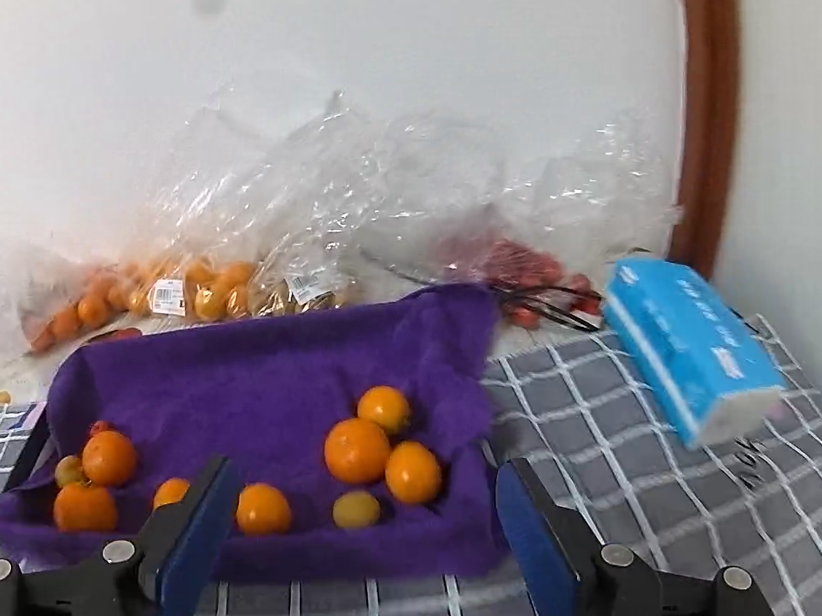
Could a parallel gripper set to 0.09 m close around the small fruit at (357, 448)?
yes
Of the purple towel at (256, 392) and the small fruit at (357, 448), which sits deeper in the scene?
purple towel
